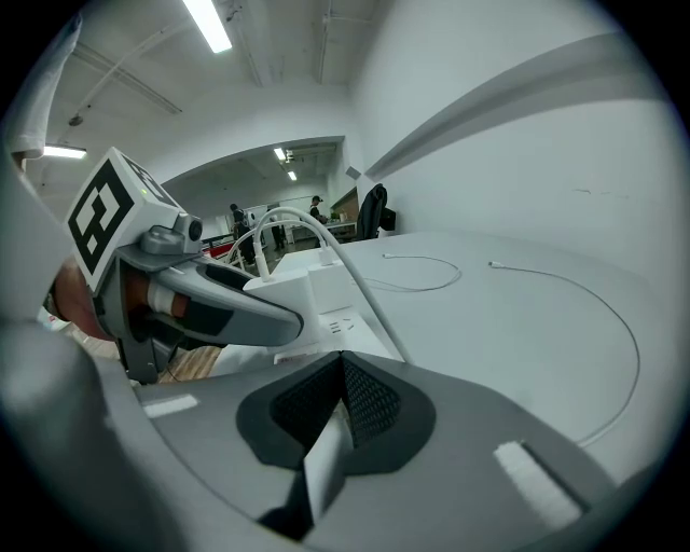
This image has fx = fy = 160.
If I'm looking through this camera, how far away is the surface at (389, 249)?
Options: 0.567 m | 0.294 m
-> 0.567 m
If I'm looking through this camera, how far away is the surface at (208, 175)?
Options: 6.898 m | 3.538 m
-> 3.538 m
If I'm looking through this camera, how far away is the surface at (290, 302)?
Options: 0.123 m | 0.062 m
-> 0.123 m
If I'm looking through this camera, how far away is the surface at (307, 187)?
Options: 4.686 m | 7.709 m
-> 4.686 m
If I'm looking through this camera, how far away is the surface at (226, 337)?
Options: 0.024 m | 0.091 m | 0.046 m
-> 0.091 m
